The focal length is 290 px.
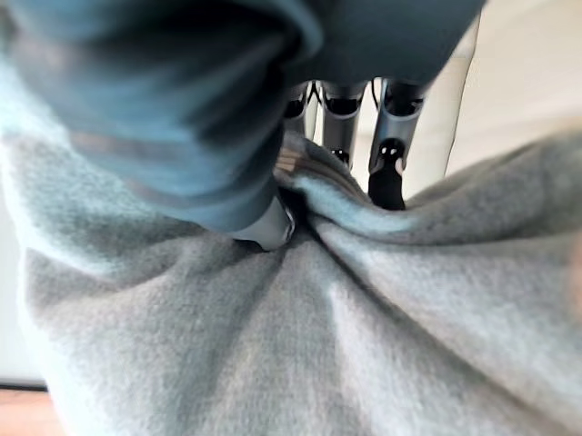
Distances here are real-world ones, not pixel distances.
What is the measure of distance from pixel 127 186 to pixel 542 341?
111 millimetres

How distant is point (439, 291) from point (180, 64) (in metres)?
0.084

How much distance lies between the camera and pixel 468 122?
0.569 metres

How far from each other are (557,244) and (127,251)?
0.414 feet

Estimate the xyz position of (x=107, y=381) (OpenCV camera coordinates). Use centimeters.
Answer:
(-4.4, 3.8, 7.3)

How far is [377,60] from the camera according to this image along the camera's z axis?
7.2 cm

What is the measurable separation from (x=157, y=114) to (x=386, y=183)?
10.4 cm

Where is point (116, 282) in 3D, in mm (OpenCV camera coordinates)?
(-47, 15, 83)

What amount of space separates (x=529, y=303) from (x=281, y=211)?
0.238ft

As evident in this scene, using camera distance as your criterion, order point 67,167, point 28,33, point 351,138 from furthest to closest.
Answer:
point 351,138
point 67,167
point 28,33

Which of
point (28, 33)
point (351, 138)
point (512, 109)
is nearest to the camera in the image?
point (28, 33)

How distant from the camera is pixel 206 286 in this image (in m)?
0.085

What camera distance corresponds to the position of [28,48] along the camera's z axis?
4.3 cm

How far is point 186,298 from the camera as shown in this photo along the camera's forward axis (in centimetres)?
8.2

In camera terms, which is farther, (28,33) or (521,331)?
(521,331)

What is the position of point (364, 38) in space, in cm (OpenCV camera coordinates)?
(1.9, -4.3, 6.4)

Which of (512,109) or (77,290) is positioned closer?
(77,290)

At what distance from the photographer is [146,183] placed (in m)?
0.064

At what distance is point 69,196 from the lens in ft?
0.247

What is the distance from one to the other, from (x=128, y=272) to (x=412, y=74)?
0.314ft

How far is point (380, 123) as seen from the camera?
130mm

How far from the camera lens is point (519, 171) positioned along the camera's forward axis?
92mm
